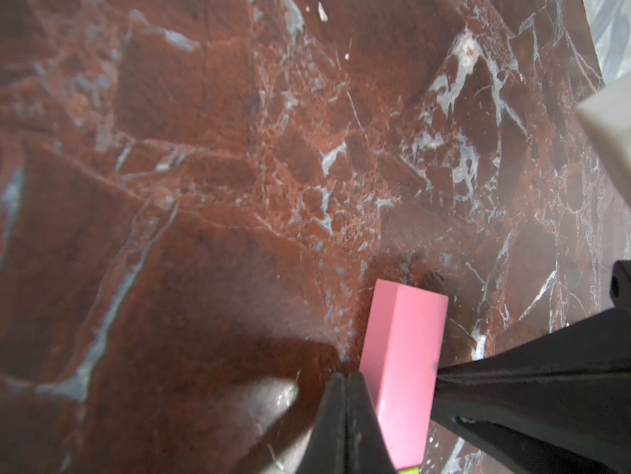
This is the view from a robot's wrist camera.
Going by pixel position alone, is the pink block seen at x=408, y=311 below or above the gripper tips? above
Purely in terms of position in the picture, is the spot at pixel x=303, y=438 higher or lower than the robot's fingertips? lower
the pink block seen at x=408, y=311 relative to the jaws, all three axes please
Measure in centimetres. 2.3 centimetres right, 2.0 centimetres up and 1.4 centimetres forward
